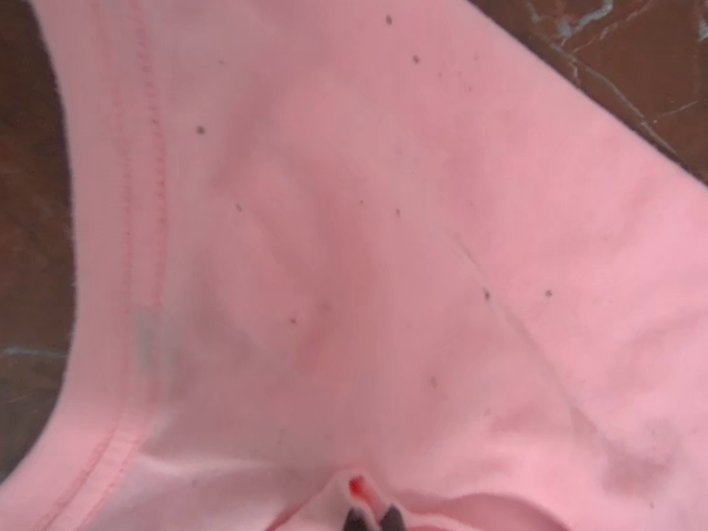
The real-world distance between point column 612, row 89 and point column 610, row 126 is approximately 1.0 cm.
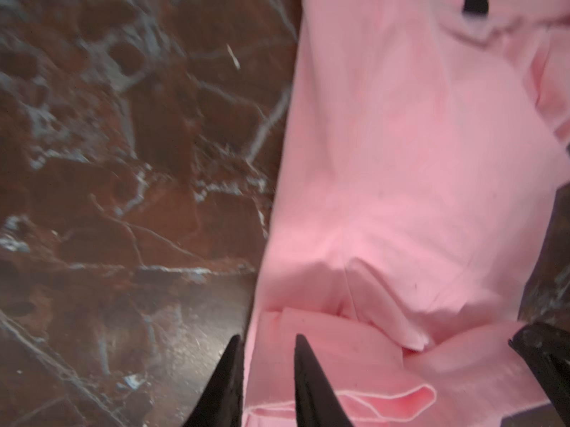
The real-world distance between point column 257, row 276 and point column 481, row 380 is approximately 15.2 cm.
